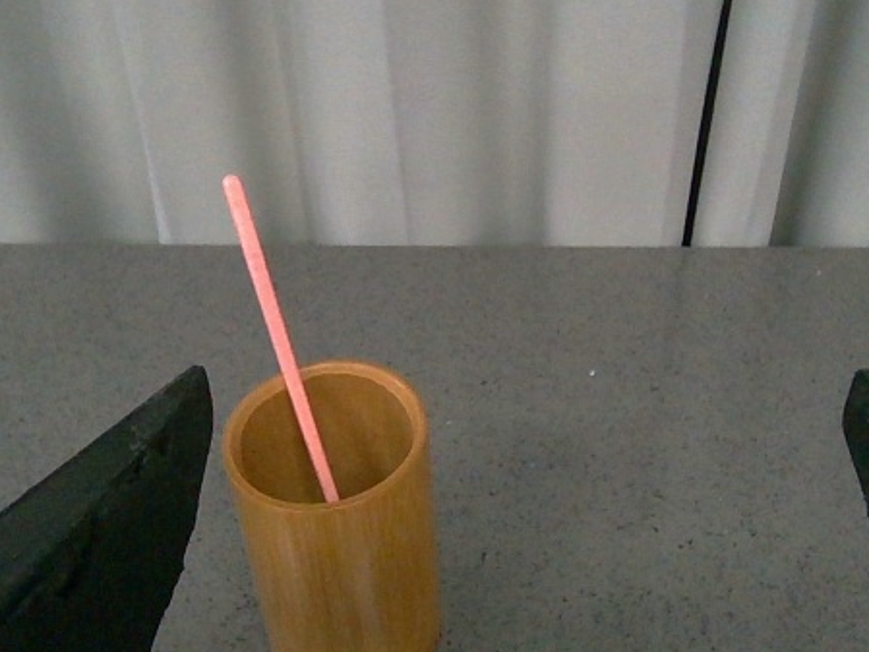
Tell me whether the cup at (343, 569) is left or right of the end effector.
Answer: Left
Is the cup at (343, 569) beyond where the jaws end up after a 6 centimeters advance along their pointing direction? True or false?
Answer: True
